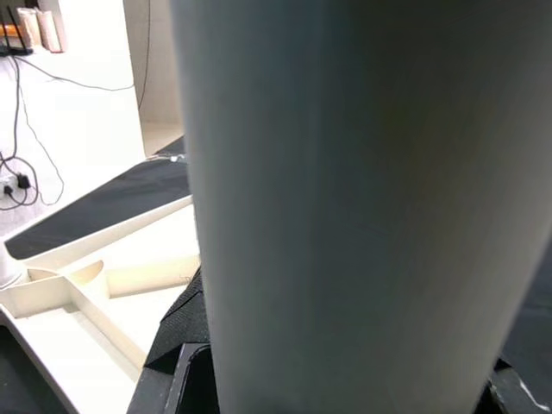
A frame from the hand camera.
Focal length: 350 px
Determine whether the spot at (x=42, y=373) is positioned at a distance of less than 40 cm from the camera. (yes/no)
Yes.
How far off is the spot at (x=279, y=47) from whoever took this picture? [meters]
Around 0.038 m.
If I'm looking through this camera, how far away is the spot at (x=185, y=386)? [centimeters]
Around 6.1 cm.
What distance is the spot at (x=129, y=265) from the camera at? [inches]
Around 13.9 in.
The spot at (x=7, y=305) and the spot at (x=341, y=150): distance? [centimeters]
Around 36.9 cm.
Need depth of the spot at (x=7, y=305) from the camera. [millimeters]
Around 302 mm.
